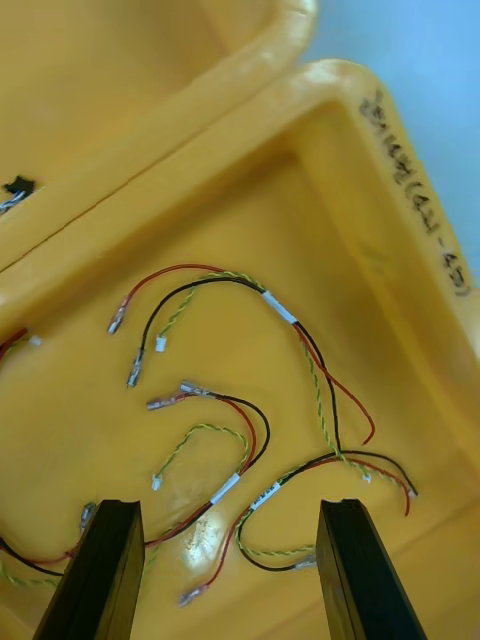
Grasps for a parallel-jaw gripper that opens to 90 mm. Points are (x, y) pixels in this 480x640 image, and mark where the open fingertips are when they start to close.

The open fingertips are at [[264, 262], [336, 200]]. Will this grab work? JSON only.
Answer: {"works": false, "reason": "misses"}

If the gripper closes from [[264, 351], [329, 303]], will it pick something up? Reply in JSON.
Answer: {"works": true}

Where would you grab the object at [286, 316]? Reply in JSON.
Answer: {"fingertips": [[262, 360], [344, 312]]}

